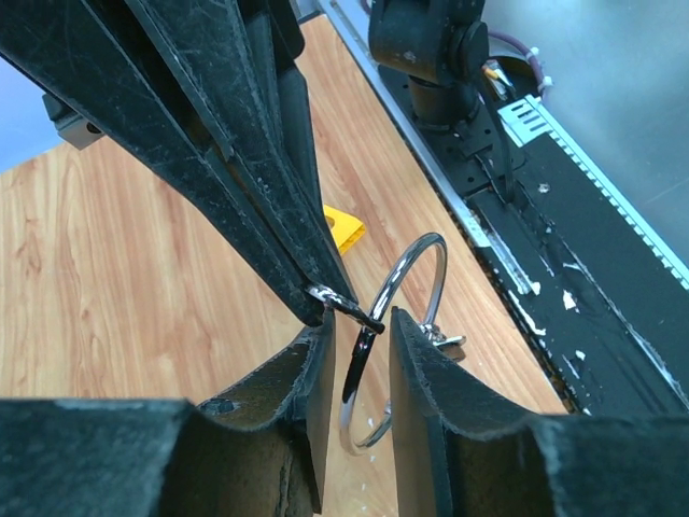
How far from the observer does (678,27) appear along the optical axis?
1.463 feet

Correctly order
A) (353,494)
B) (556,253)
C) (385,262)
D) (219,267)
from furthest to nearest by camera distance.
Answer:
(219,267) > (385,262) > (556,253) > (353,494)

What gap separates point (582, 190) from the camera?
1.302 feet

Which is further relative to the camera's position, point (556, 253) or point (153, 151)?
point (556, 253)

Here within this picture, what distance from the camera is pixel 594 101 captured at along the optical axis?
43.4cm

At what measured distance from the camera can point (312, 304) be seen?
0.368ft

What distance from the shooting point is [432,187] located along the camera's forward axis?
44.2cm

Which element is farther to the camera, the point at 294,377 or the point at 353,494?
the point at 353,494

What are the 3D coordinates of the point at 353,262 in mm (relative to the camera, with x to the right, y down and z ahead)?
(9, 4, 428)

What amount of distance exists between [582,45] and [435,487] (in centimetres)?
52.8

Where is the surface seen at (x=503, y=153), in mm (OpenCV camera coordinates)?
(142, -93, 408)

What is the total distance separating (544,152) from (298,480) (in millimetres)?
420

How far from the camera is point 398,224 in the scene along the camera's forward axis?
0.433 metres

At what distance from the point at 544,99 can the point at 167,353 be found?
437 mm

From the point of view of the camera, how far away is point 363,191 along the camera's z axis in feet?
1.510

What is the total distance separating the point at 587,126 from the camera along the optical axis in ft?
1.394

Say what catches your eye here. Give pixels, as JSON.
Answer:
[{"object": "ring", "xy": [398, 275]}]

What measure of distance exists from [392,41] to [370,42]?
21 millimetres
